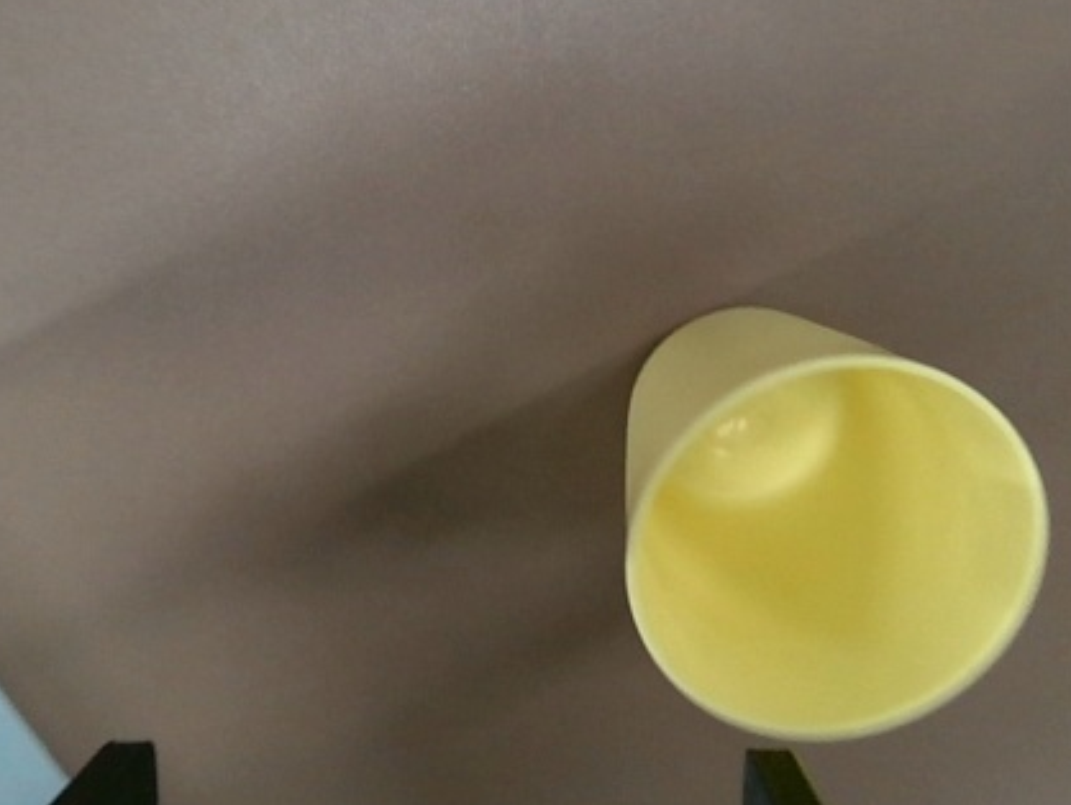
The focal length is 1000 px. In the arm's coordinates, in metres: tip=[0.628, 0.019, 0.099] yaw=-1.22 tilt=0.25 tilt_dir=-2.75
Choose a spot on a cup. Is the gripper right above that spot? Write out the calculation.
Cup: pixel (836, 506)
Going straight down, the gripper lands at: (473, 492)
Offset right in the image ≈ 0.091 m
Offset up in the image ≈ 0.002 m
Image right, in the arm's axes = (cos(yaw), sin(yaw)) = (cos(-1.22), sin(-1.22)) = (0.344, -0.939)
Image up, in the arm's axes = (-sin(yaw), cos(yaw)) = (0.939, 0.344)
Move = offset right · image right + offset up · image up = 0.091 · (0.344, -0.939) + 0.002 · (0.939, 0.344) = (0.033, -0.085) m
Goal = tip + move = (0.628, 0.019) + (0.033, -0.085) = (0.661, -0.066) m
Length of the move = √(0.033² + (-0.085)²) = 0.091 m
Lined up (within 0.02 m)? 0.091 ≥ 0.02, so no
